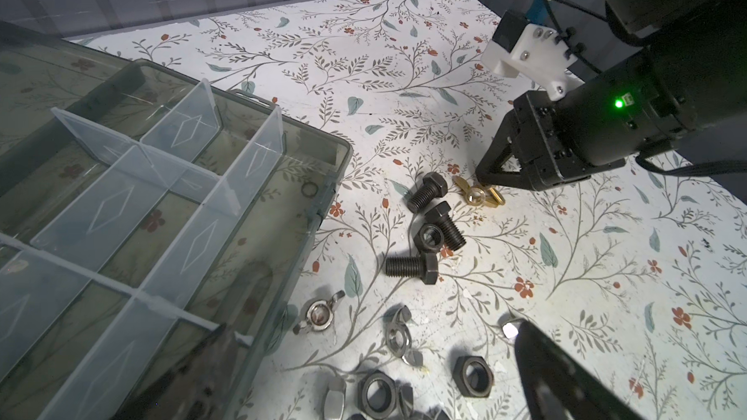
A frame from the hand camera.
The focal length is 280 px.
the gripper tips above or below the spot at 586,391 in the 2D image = above
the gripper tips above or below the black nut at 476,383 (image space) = above
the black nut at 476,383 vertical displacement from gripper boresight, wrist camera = down: 12.0 cm
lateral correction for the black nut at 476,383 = right: 7.1 cm
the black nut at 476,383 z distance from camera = 19.5 cm
